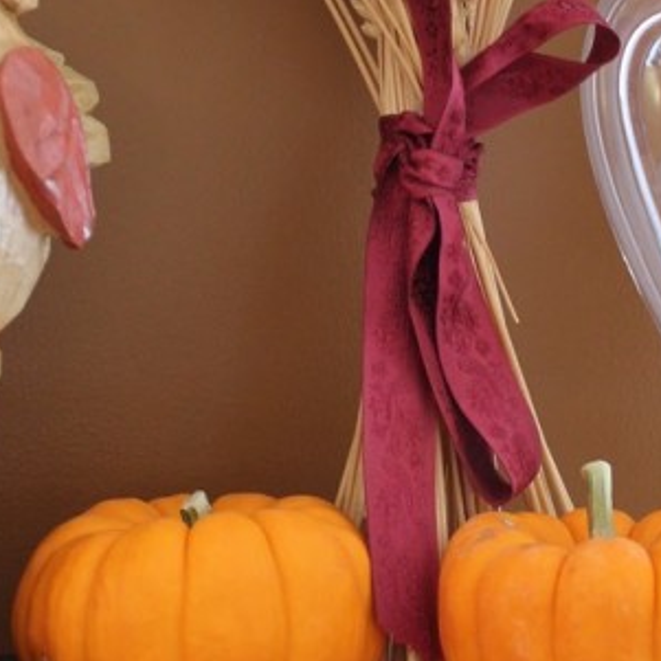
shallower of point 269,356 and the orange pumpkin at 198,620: the orange pumpkin at 198,620
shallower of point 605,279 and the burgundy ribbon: the burgundy ribbon
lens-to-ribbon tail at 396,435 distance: 0.653 meters
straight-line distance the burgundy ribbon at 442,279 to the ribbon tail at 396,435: 0.043 meters
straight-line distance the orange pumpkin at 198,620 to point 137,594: 0.016 meters
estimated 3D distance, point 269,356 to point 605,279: 0.119 meters
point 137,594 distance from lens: 0.593 meters
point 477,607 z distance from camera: 0.606 meters
